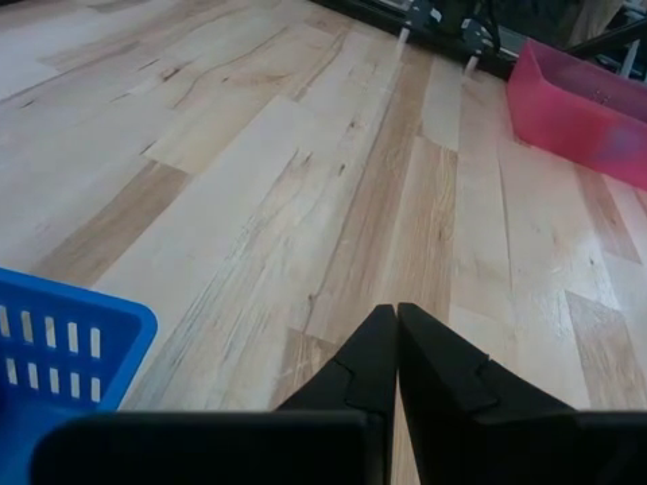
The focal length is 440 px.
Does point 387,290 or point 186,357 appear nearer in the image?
point 186,357

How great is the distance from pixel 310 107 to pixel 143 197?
0.20 metres

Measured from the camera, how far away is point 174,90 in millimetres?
361

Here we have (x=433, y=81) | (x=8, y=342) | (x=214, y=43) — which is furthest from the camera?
(x=433, y=81)

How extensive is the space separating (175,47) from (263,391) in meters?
0.35

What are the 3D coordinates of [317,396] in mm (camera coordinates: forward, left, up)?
(62, 1, -22)

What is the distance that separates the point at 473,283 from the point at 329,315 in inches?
4.29

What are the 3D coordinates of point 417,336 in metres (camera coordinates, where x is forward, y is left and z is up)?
(0.083, -0.018, -0.018)

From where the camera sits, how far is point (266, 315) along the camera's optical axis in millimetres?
225

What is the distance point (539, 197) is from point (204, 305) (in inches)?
12.82

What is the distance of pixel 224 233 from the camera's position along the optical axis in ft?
0.85

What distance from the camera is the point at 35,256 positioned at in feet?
0.71

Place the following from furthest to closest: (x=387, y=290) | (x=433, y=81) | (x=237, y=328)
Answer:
(x=433, y=81) > (x=387, y=290) > (x=237, y=328)

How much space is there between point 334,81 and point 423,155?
0.14 meters

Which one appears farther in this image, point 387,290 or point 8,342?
point 387,290

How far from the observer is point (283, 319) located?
22.6 cm

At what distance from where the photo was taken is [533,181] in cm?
41.7

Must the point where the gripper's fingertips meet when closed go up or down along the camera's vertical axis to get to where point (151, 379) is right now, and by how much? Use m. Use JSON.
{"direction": "down", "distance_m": 0.037}

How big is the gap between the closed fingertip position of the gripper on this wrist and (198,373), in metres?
0.12

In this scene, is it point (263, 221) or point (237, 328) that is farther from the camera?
point (263, 221)

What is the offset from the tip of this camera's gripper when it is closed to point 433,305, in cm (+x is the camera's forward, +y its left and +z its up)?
(15.1, -4.7, -1.8)

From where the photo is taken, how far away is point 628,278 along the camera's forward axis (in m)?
0.34

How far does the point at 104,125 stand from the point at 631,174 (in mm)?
533

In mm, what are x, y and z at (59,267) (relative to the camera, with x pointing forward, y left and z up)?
(216, 124, -12)

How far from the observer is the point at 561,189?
42.2 centimetres

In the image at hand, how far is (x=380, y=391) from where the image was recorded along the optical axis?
63mm

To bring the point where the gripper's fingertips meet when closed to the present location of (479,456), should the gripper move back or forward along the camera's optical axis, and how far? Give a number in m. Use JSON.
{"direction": "back", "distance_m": 0.057}
